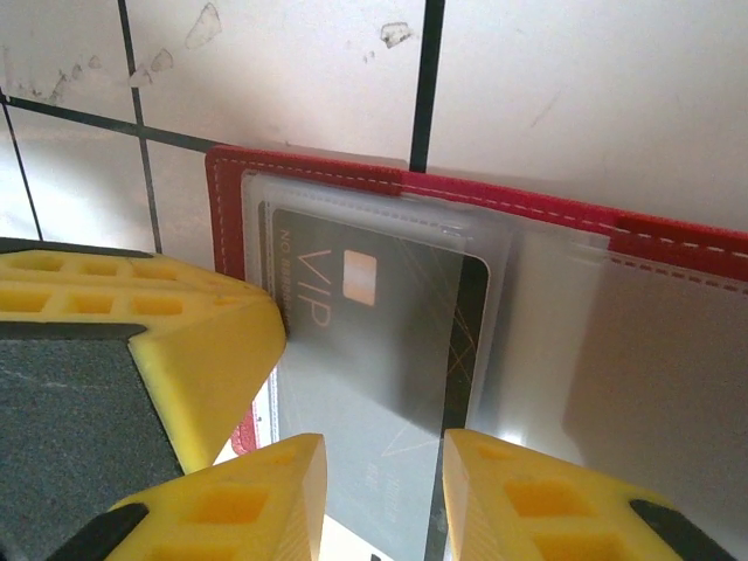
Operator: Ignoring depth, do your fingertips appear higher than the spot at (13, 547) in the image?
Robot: Yes.
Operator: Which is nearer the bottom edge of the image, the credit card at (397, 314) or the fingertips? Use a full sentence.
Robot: The fingertips are nearer the bottom of the image than the credit card at (397, 314).
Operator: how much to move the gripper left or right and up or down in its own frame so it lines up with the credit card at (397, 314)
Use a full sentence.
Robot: It's 0.3 centimeters right and 2.2 centimeters up in the gripper's frame.
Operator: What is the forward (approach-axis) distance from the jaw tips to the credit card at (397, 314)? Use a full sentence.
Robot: The credit card at (397, 314) lies ahead of the gripper tips, along the gripper axis, by 1.8 centimeters.
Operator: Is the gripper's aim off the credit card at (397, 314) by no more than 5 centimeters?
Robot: yes
